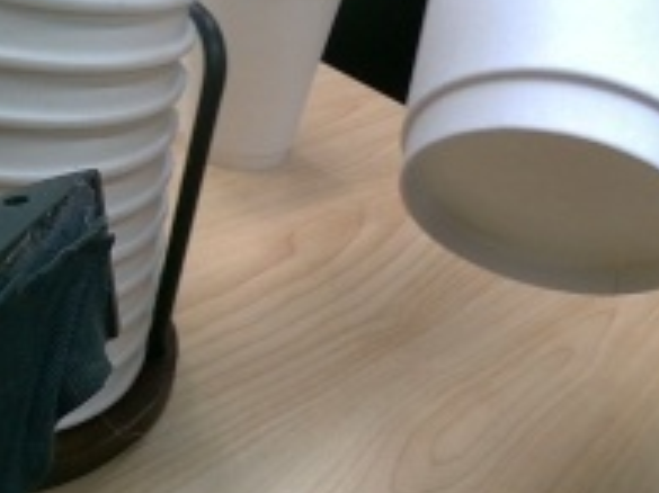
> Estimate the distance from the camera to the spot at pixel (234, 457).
24.5 cm
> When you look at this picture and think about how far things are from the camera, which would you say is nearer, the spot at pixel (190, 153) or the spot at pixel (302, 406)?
The spot at pixel (190, 153)
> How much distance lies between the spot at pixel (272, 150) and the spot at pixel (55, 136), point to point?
23.8 cm
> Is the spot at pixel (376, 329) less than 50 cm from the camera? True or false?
True
